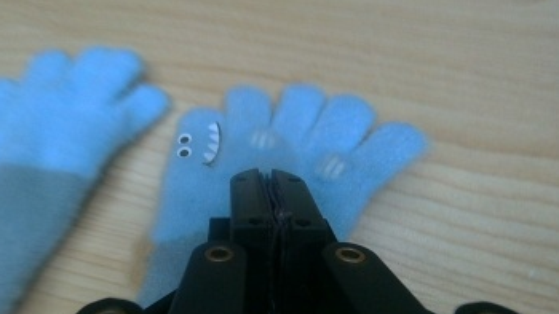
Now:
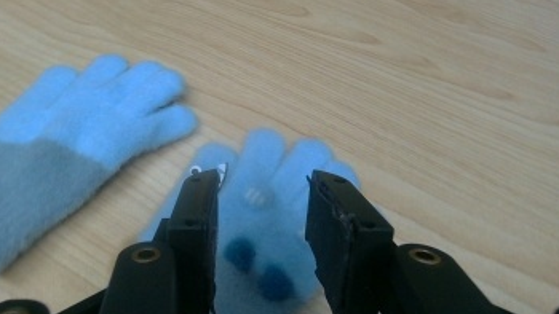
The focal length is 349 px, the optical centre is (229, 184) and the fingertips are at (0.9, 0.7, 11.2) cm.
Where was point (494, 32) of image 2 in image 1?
out of view
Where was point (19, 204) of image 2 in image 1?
out of view
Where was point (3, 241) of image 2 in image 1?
out of view
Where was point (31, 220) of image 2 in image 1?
[16, 261]
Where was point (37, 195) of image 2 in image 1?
[13, 230]
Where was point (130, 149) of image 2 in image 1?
[104, 148]
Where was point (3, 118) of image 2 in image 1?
out of view
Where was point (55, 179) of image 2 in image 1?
[28, 206]
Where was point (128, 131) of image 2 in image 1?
[96, 129]
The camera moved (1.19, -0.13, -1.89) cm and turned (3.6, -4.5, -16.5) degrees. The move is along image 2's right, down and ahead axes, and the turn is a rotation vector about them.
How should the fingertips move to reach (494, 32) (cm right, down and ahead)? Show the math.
In image 1: out of view, so can't triangulate
Depth by eye ≈ 23.4 cm
Right of the camera ≈ 18.0 cm
Down from the camera ≈ -10.3 cm
Offset = (right, down, depth) − fingertips = (18.0, -10.3, 23.4) − (0.9, 0.7, 11.2) = (17.1, -11.0, 12.2) cm
Would closing now pinch that exact spot? no
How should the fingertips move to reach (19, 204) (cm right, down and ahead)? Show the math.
In image 1: out of view, so can't triangulate
Depth by eye ≈ 13.8 cm
Right of the camera = (x − centre x) × depth / focal length = (19 − 229) × 13.8 / 349 = -8.3 cm
Down from the camera = (y − centre y) × depth / focal length = (204 − 184) × 13.8 / 349 = 0.8 cm
Offset = (right, down, depth) − fingertips = (-8.3, 0.8, 13.8) − (0.9, 0.7, 11.2) = (-9.2, 0.1, 2.6) cm
Would closing now pinch that exact spot? no
